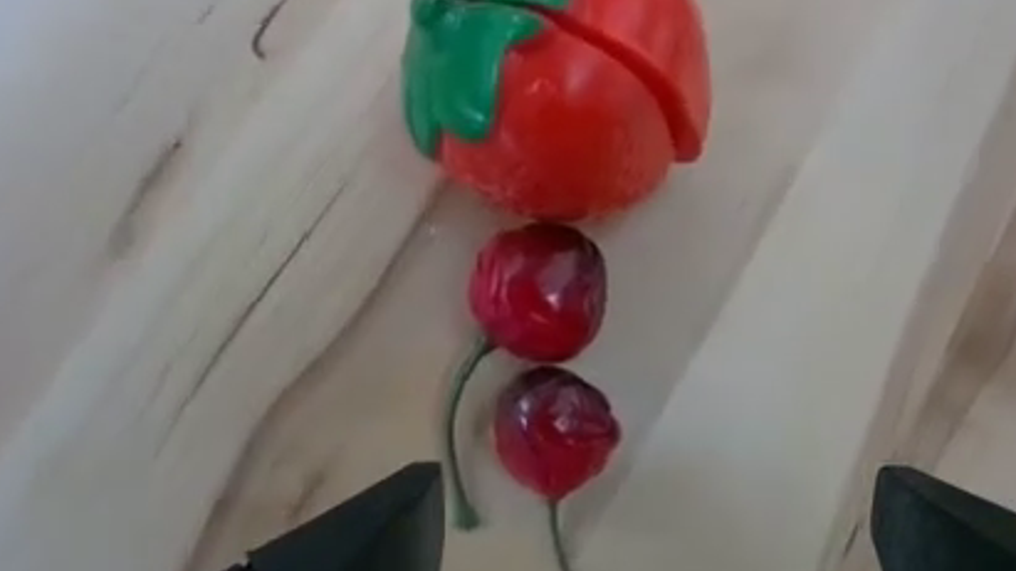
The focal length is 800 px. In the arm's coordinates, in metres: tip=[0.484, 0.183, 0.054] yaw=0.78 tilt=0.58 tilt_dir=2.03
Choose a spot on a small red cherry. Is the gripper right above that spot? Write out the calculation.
Small red cherry: at (559, 433)
Going straight down, the gripper lands at: (609, 503)
Error right in the picture ≈ -0.012 m
Error up in the picture ≈ 0.011 m
Picture right, in the arm's axes = (cos(yaw), sin(yaw)) = (cos(0.78), sin(0.78)) = (0.711, 0.703)
Picture up, in the arm's axes = (-sin(yaw), cos(yaw)) = (-0.703, 0.711)
Move = error right × picture right + error up × picture up = -0.012 × (0.711, 0.703) + 0.011 × (-0.703, 0.711) = (-0.016, -0.001) m
Goal = tip + move = (0.484, 0.183) + (-0.016, -0.001) = (0.468, 0.182) m
Length of the move = √((-0.016)² + (-0.001)²) = 0.016 m
Lined up (within 0.02 m)? 0.016 < 0.02, so yes
